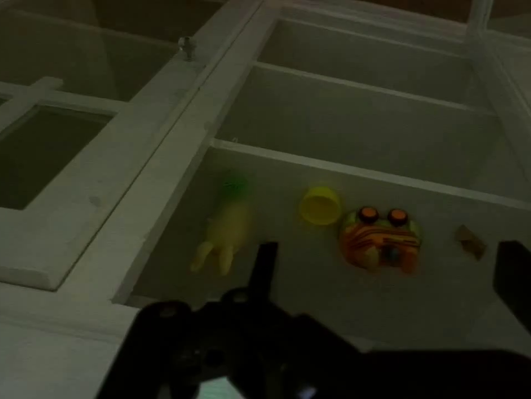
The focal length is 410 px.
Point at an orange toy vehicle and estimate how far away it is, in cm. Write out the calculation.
Position in the image: (379, 239)
Edge pixels: (338, 235), (420, 243)
Span in pixels = sqrt((420 - 338)**2 + (243 - 235)**2) = 82 px
Real span ~ 12.1 cm
Distance = focal length * real span / span in pixels = 410 * 12.1 / 82 = 60.5 cm
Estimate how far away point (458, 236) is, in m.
0.616
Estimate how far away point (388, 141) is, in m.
0.856
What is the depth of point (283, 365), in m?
0.091
